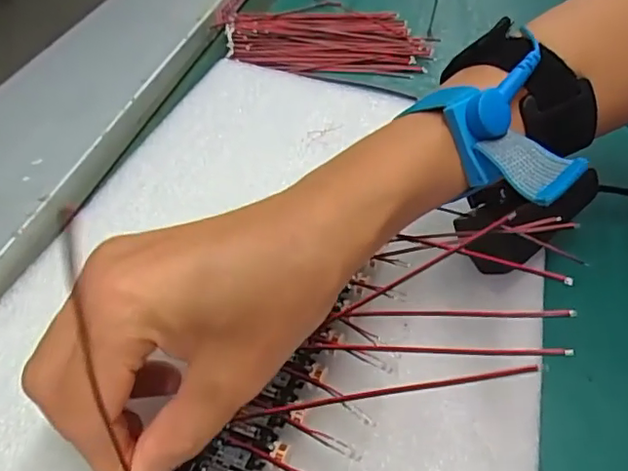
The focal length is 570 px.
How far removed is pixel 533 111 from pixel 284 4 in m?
0.319

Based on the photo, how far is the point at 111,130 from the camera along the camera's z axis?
12.41 inches

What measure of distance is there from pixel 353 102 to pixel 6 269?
209 mm

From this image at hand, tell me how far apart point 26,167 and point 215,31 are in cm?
18.7

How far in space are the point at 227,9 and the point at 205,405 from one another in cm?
35.0

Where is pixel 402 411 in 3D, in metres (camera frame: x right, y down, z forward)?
(0.033, 0.065, 0.212)

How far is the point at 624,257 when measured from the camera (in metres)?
0.288

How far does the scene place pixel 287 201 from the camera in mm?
184

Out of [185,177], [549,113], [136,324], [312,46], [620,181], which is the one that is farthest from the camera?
[312,46]

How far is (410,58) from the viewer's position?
16.01 inches

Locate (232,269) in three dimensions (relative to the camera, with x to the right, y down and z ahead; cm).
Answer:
(-2.3, 0.9, 16.3)

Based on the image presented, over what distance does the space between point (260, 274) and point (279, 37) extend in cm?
29.3

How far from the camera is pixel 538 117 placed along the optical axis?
209mm

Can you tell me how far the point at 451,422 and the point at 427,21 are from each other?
36.5 cm

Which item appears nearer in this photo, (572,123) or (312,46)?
(572,123)

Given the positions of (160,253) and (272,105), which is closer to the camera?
(160,253)

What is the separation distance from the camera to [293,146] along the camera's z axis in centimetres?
32.0

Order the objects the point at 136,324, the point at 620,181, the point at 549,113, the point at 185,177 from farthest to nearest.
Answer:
the point at 620,181, the point at 185,177, the point at 549,113, the point at 136,324

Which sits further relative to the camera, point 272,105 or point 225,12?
point 225,12

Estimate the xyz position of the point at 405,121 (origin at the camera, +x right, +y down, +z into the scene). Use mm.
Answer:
(34, -43, 208)

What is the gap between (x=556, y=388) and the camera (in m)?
0.235

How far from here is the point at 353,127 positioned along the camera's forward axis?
0.332 m

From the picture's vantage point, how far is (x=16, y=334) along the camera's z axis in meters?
0.234
